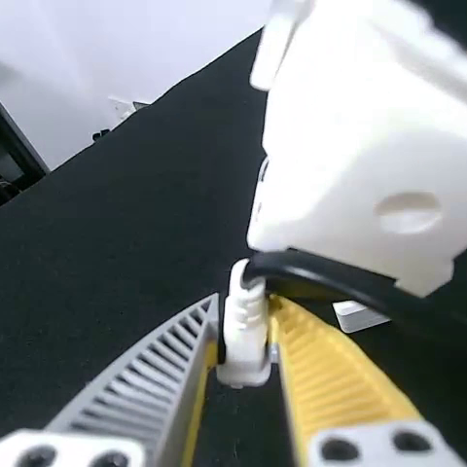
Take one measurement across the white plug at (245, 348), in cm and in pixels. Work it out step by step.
True span ≈ 3.0 cm
Edge pixels: (241, 386), (254, 280)
Apparent span = sqrt((254 - 241)^2 + (386 - 280)^2) = 107 px
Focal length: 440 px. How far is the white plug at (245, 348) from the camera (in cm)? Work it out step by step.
Depth = focal length * true span / apparent span = 440 * 3.0 / 107 = 12.3 cm
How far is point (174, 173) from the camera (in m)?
0.387
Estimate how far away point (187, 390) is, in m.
0.091
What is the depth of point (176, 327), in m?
0.108
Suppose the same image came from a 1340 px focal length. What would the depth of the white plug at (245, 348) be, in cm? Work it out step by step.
Depth = focal length * true span / apparent span = 1340 * 3.0 / 107 = 37.6 cm
